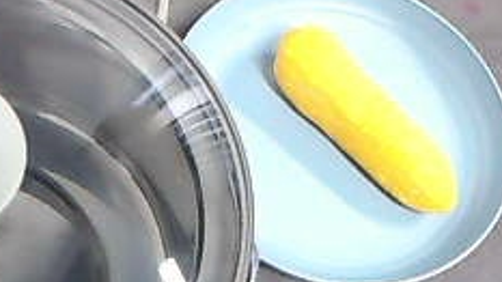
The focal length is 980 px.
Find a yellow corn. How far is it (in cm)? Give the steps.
Location: (317, 74)
Edges: (282, 38), (453, 208)
Apparent size = sqrt((453 - 282)^2 + (208 - 38)^2) = 241 px
Actual size: about 13.4 cm
Distance from the camera = focal length * actual size / apparent size = 980 * 13.4 / 241 = 54.5 cm
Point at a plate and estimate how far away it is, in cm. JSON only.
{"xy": [328, 229], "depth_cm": 53.8}
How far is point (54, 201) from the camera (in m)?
0.485
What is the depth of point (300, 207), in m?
0.538
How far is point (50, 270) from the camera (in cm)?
47.7
